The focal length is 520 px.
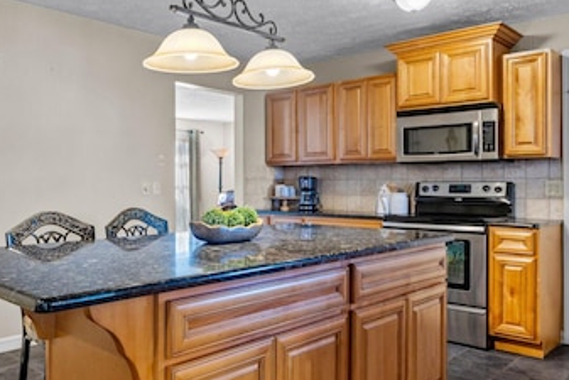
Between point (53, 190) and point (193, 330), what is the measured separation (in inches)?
104

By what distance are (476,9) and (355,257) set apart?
8.94ft

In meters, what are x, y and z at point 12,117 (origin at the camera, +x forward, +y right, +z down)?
(3.39, -1.93, -0.52)

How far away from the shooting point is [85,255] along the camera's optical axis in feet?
5.78

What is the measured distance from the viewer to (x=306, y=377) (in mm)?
1885

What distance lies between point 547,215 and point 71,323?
3.77 meters

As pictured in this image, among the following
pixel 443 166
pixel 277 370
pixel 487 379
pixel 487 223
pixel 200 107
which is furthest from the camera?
pixel 200 107

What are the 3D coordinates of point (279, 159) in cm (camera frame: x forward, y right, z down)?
(548, -8, -32)

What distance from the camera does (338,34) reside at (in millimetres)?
4558

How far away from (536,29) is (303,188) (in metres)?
2.40

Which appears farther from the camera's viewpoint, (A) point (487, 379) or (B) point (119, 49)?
(B) point (119, 49)

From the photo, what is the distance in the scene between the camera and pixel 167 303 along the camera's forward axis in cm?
139

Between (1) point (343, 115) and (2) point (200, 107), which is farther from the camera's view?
(2) point (200, 107)

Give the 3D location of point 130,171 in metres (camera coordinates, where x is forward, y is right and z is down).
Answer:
(4.20, -1.30, -0.16)

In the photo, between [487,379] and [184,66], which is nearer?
[184,66]

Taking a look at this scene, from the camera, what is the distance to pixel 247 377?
5.41 ft

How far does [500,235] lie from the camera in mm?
3895

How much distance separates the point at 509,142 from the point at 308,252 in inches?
107

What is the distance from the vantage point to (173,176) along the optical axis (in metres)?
4.53

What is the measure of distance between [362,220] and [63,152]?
2542 mm

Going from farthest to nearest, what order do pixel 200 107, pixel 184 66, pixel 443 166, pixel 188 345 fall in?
pixel 200 107 → pixel 443 166 → pixel 184 66 → pixel 188 345

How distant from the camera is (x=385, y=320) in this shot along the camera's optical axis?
7.59 ft

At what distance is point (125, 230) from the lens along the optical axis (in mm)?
2752
